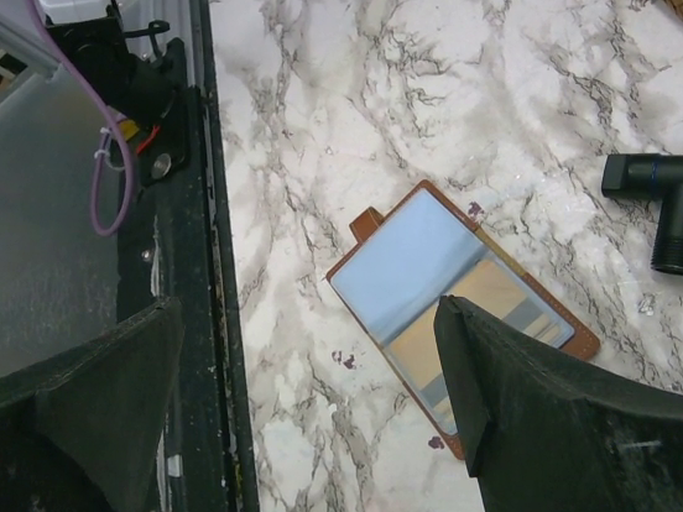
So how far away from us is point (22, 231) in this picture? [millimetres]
around 655 millimetres
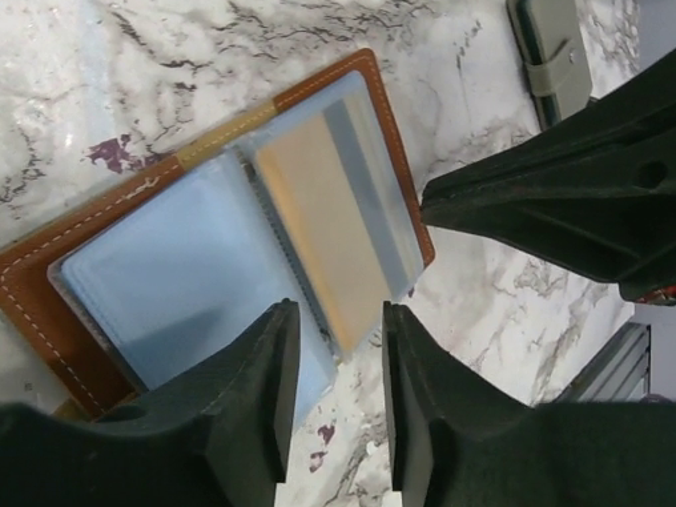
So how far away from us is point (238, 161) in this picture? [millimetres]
around 165 millimetres
